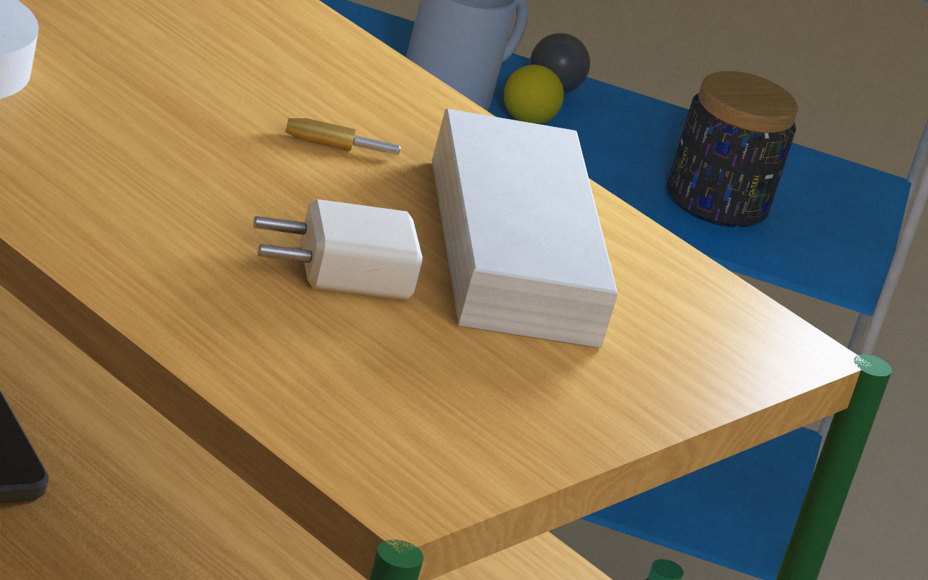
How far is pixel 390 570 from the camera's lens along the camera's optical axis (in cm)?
89.4

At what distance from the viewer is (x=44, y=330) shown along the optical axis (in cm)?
124.2

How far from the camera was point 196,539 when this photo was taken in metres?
1.140

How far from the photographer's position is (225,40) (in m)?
1.173

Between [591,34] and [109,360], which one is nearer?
[109,360]

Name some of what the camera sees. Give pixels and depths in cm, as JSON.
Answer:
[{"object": "box", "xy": [522, 230], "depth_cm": 104.3}]

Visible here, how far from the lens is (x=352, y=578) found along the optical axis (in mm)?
1142

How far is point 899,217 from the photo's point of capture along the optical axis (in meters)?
2.523

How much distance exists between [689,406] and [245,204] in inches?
6.98

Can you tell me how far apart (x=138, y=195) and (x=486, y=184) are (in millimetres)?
124

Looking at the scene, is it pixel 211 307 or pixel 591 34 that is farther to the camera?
pixel 591 34

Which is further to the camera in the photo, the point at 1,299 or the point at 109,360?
the point at 1,299

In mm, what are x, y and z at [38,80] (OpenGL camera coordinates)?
(-159, 78, -1107)

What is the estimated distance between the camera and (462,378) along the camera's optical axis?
0.995 meters

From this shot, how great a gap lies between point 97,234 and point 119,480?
170 mm

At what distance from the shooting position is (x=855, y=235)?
2.473 meters

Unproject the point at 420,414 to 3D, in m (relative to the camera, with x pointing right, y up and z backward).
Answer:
(-0.014, -0.041, -0.969)

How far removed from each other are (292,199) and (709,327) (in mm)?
157
